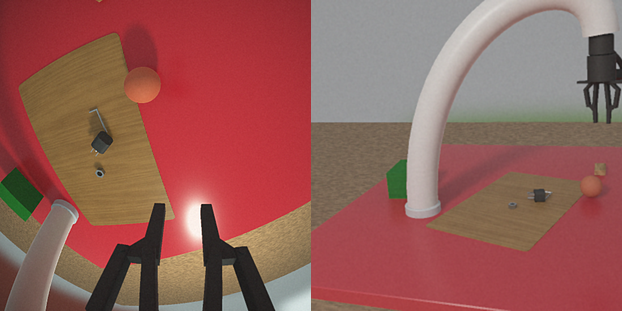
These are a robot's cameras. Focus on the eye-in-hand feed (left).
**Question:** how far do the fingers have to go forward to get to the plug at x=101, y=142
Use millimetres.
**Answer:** 177 millimetres

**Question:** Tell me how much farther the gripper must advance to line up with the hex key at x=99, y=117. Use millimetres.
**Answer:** 203 millimetres

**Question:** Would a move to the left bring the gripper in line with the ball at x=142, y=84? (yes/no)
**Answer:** Yes

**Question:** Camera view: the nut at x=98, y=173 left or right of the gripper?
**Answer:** Left

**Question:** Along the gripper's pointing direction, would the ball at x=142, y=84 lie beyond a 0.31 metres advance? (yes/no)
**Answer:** No

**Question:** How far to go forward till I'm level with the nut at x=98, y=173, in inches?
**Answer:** 7.9 inches

